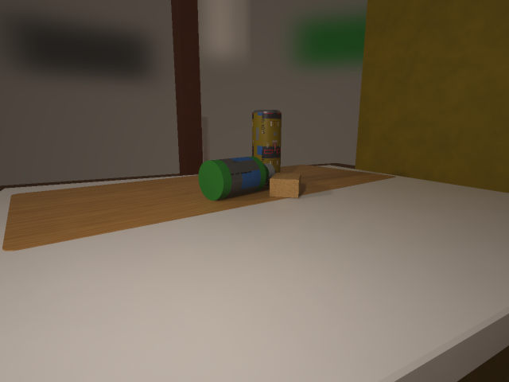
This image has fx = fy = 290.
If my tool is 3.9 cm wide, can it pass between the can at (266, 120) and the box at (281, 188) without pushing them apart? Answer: no
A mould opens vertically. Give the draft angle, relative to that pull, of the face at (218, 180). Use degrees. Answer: about 0 deg
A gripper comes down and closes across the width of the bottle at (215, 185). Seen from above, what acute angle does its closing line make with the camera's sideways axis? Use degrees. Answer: about 44 deg
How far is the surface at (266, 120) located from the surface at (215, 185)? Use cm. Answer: about 16.6 cm
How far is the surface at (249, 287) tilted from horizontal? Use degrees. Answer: about 0 deg
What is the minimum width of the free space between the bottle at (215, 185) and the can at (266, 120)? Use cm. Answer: about 0.7 cm
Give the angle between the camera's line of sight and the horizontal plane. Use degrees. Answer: about 12 deg
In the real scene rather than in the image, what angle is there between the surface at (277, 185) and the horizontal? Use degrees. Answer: about 90 deg
